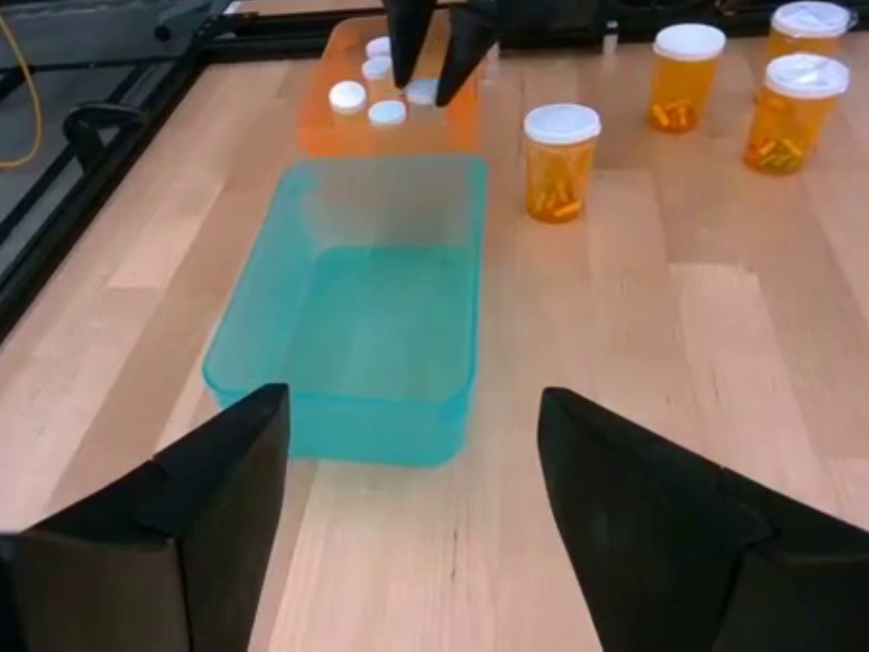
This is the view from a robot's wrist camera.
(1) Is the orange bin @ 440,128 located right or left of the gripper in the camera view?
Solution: Right.
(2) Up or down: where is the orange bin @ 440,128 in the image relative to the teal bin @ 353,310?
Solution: Up.
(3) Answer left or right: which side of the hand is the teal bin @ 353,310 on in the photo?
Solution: Left.
